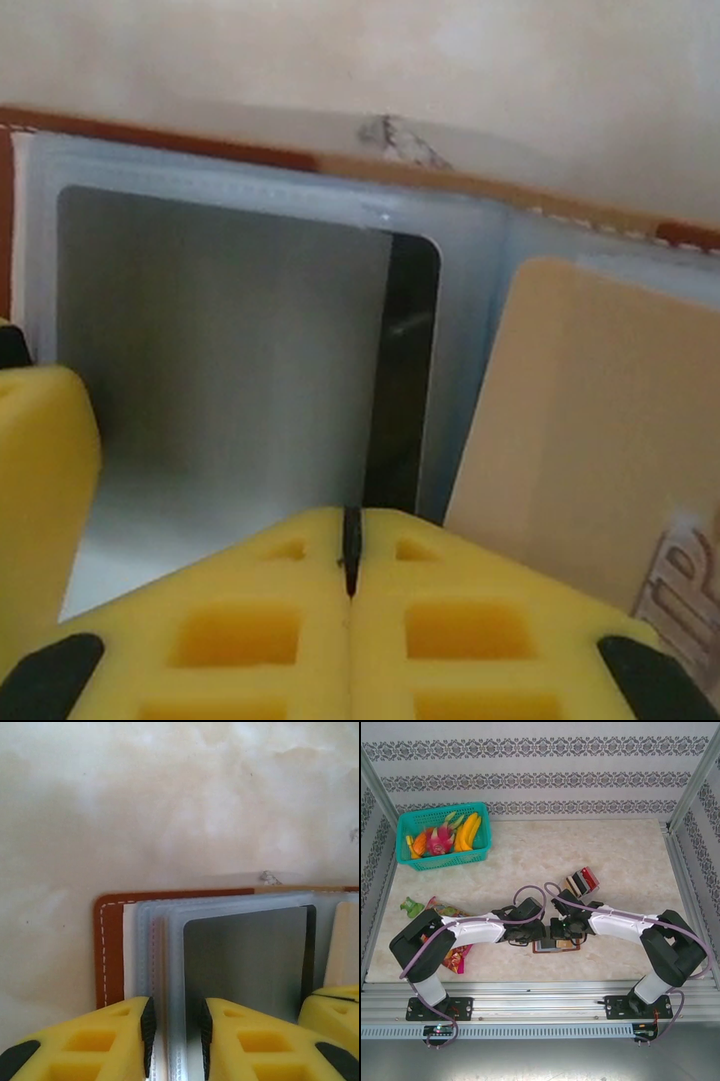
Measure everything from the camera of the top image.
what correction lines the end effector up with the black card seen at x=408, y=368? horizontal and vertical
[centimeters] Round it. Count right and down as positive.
1, -2
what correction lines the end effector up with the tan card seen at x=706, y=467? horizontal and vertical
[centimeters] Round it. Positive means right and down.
3, -2
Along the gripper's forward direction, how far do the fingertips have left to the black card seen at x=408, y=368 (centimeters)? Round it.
1
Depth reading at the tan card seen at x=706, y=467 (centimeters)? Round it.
7
